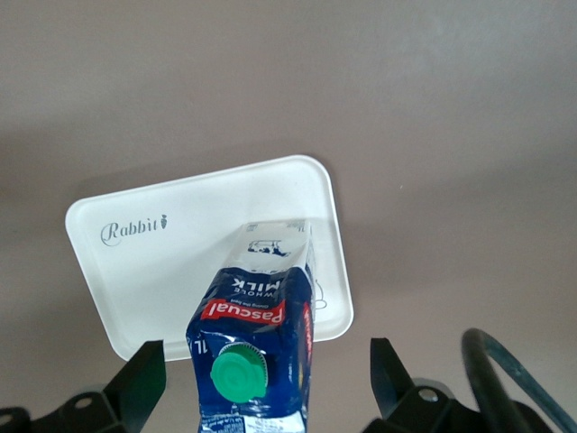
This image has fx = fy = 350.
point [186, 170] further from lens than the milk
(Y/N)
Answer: Y
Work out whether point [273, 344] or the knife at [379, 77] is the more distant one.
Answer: Knife not visible
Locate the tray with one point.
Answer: [163, 262]
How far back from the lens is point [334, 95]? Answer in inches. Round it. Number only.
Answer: 14
